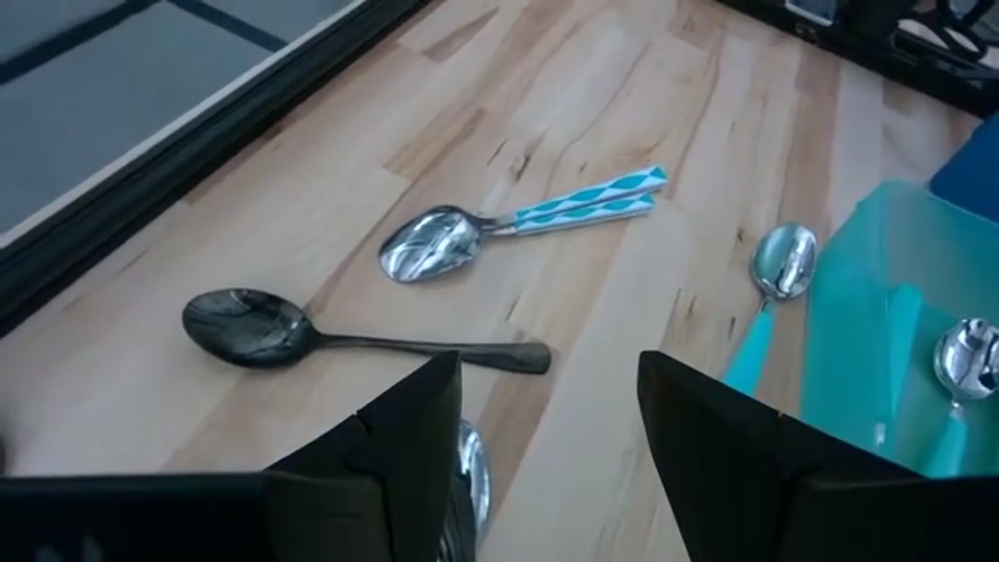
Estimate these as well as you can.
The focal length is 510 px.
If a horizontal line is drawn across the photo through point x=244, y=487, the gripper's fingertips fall above it.
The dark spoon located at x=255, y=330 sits 166 millimeters from the gripper's fingertips.
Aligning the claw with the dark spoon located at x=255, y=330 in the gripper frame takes 121 millimeters left and 39 millimeters down.
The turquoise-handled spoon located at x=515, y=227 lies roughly 201 millimeters from the fingertips.
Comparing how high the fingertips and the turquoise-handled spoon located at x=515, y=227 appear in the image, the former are lower.
